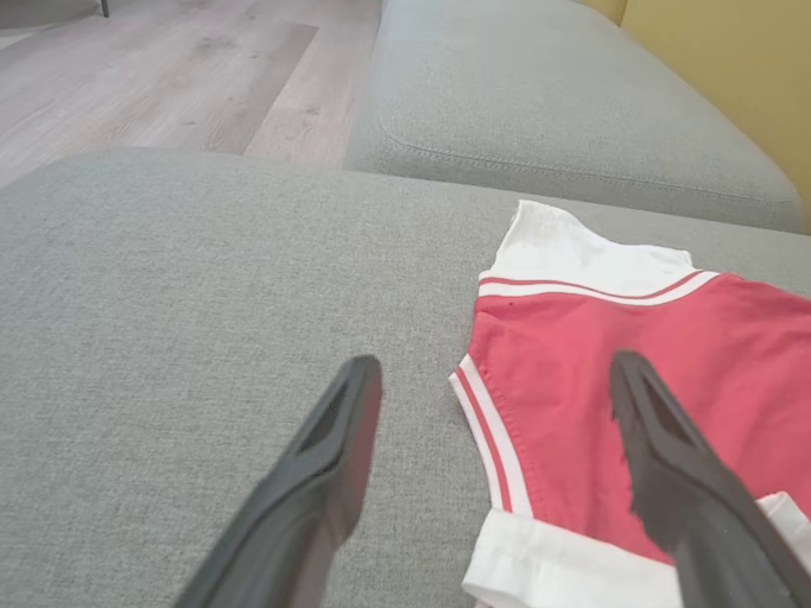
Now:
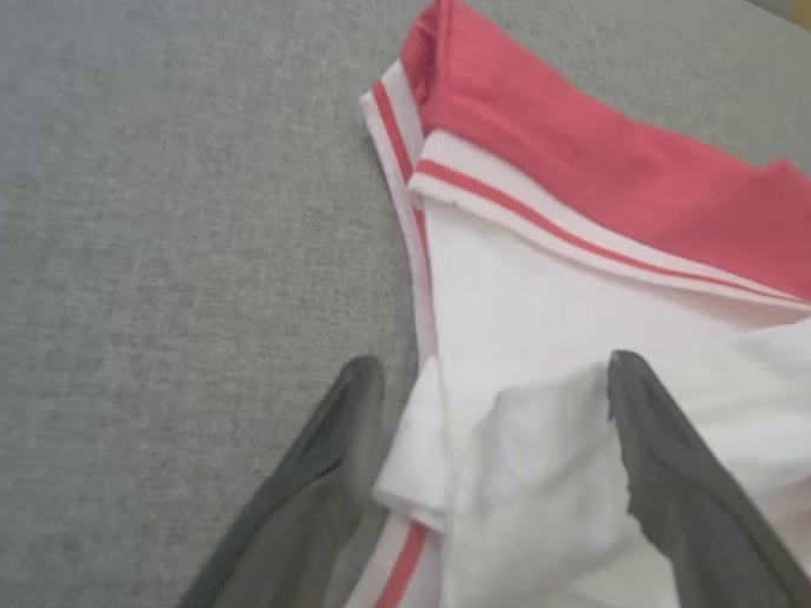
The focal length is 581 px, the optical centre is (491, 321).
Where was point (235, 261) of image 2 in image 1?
[387, 446]
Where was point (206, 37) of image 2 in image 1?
[366, 332]
